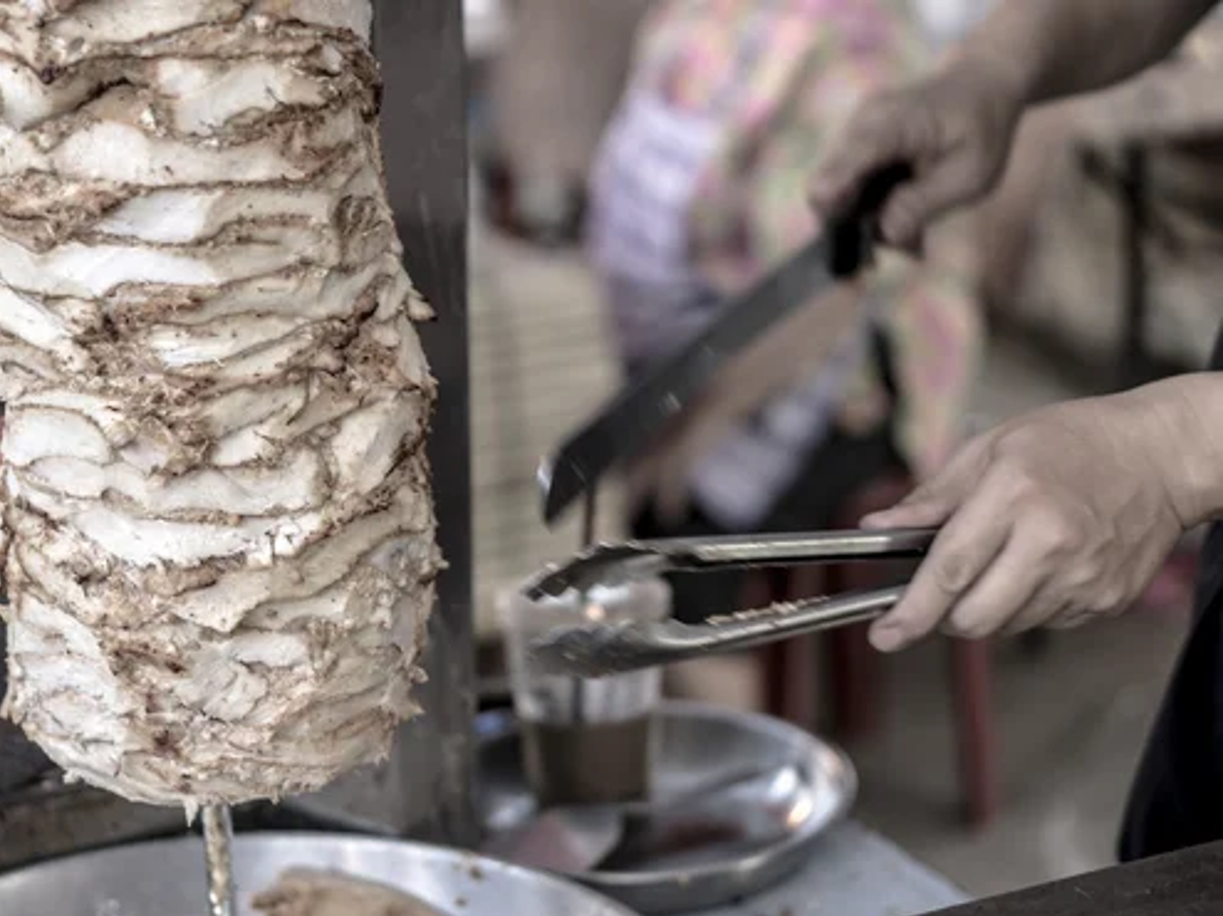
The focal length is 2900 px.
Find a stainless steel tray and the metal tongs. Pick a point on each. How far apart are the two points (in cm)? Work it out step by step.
Stainless steel tray: at (726, 823), depth ~ 178.5 cm
Metal tongs: at (729, 630), depth ~ 138.1 cm
Gap in the image plane ~ 14.2 cm
Depth gap = 178.5 - 138.1 = 40.4 cm
Distance = sqrt(gap in the image plane**2 + depth gap**2) = sqrt(14.2**2 + 40.4**2) = 42.8 cm
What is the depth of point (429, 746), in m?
1.664
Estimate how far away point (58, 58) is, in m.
1.231
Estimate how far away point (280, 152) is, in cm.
125.4
